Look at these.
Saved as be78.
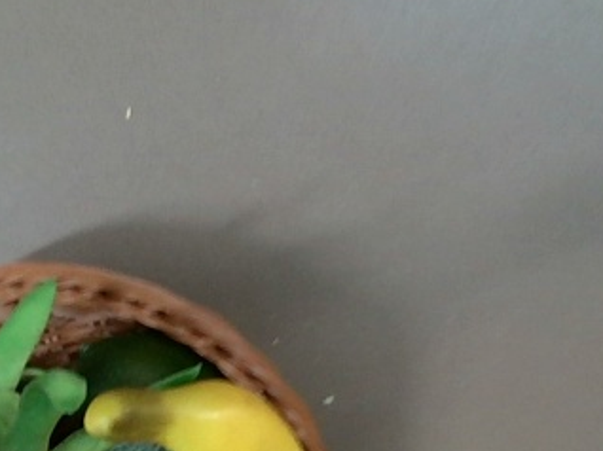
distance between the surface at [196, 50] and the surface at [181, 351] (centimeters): 14.0
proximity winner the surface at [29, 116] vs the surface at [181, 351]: surface at [181, 351]
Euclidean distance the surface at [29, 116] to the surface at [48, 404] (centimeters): 16.9
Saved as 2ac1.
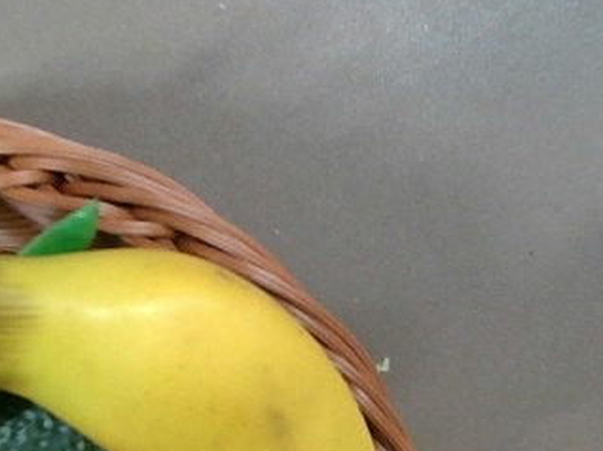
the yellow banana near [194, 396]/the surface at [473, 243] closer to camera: yellow banana near [194, 396]
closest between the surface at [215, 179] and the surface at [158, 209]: surface at [158, 209]
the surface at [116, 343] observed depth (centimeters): 9.7
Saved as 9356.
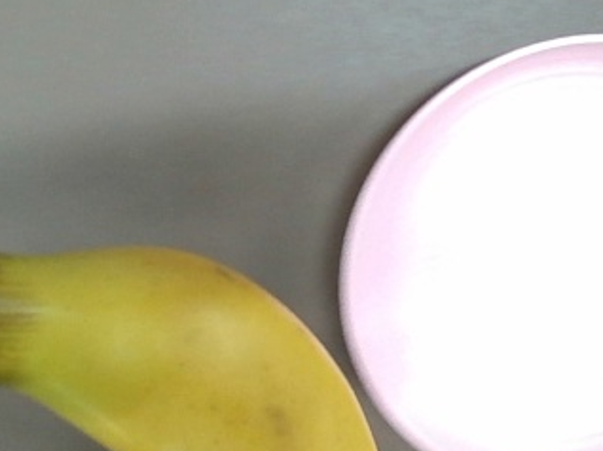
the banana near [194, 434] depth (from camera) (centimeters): 10.9
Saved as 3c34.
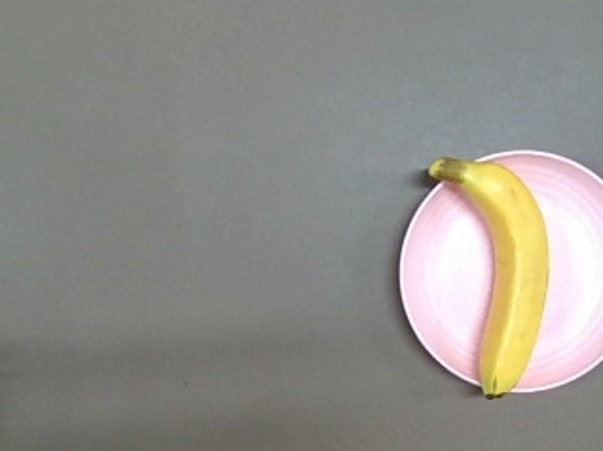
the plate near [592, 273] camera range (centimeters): 59.4
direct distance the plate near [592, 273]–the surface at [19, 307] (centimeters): 48.6
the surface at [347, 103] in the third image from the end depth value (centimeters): 21.6
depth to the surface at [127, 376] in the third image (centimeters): 10.6
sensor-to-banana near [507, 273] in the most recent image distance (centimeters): 57.5
